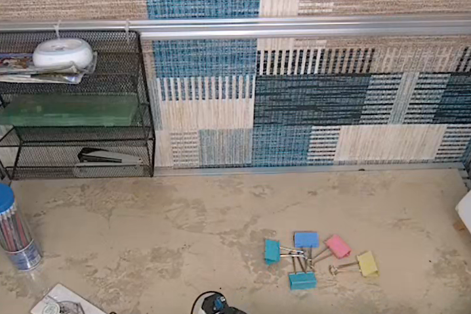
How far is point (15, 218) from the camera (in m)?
0.95
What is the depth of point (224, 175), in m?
1.24
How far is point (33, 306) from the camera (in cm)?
99.1
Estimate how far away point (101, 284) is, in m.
1.03
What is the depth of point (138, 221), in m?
1.15
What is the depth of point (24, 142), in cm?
118.4
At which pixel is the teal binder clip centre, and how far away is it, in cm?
(296, 282), 101.9 cm
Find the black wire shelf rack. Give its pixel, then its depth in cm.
(61, 104), 108.6 cm
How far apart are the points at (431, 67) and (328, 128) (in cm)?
25.5
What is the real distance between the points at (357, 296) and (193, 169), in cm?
51.6
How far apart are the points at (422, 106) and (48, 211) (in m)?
0.90
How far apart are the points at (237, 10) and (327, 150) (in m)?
0.44
